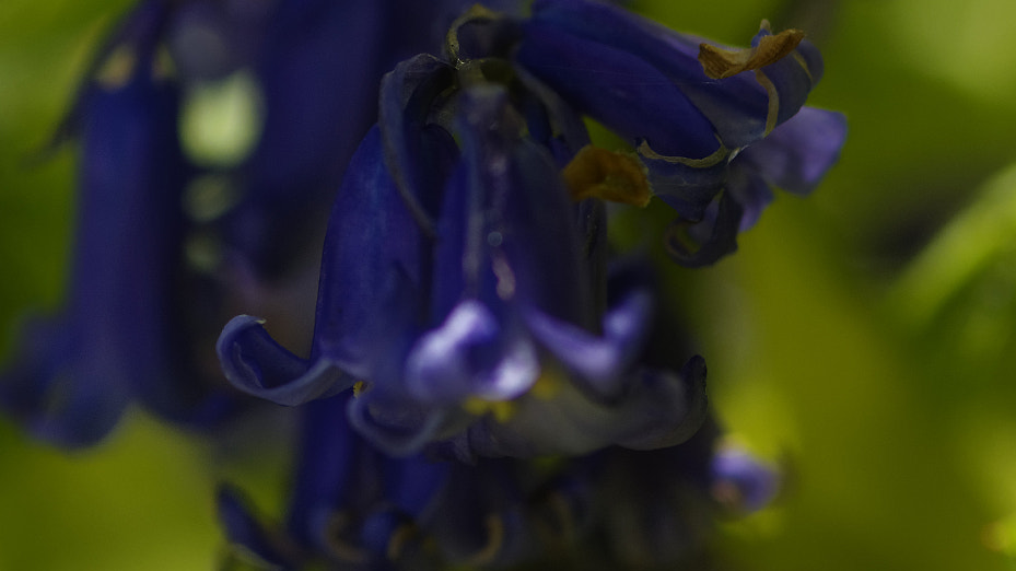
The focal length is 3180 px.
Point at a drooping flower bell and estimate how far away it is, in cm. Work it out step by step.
Position in the image: (479, 277)
Edge pixels: (411, 61), (528, 451)
Span in the image = √((528 - 411)² + (451 - 61)²) = 407 px
Physical span ≈ 1.7 cm
Distance from the camera = focal length × physical span / span in the image = 3180 × 1.7 / 407 = 13.3 cm
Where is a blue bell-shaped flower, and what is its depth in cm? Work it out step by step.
Position in the image: (123, 279)
Edge pixels: (92, 444), (141, 32)
Span in the image = √((141 - 92)² + (444 - 32)²) = 415 px
Physical span ≈ 2.2 cm
Distance from the camera = focal length × physical span / span in the image = 3180 × 2.2 / 415 = 16.9 cm
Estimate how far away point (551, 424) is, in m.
0.13
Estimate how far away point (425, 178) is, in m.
0.14
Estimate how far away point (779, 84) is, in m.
0.14
